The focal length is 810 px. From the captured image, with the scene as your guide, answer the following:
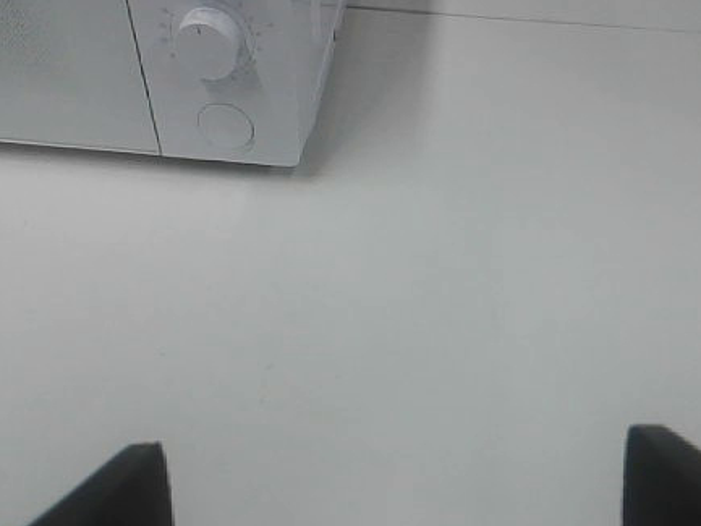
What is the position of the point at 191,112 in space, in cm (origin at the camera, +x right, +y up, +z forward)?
(-9.8, 9.3, 51.1)

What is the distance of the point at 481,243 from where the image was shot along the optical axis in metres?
0.508

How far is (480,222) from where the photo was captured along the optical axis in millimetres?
521

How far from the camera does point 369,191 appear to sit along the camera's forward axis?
542 mm

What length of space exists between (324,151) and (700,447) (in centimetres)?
31.0

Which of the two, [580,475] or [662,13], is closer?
[580,475]

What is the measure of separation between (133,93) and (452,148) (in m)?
0.218

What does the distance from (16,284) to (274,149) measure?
6.82 inches

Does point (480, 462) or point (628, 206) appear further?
point (628, 206)

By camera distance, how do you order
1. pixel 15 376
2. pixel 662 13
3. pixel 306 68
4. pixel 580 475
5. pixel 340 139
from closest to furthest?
pixel 580 475, pixel 15 376, pixel 306 68, pixel 340 139, pixel 662 13

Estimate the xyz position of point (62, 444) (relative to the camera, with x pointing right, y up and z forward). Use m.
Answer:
(-0.143, -0.090, 0.410)

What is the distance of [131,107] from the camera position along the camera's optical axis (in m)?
0.515

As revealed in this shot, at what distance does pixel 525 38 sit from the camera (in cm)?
68.1

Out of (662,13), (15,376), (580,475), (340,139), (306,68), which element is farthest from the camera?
(662,13)

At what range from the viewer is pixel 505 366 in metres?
0.440

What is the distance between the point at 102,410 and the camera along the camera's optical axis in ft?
1.391

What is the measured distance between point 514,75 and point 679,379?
0.301m

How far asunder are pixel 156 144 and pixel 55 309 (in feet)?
0.421

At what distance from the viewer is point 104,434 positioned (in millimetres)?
414

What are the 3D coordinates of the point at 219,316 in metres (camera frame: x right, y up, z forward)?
(-0.075, -0.031, 0.467)

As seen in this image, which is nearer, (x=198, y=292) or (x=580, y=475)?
(x=580, y=475)

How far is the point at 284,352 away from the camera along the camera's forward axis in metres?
0.448

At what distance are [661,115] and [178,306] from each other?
38.3cm
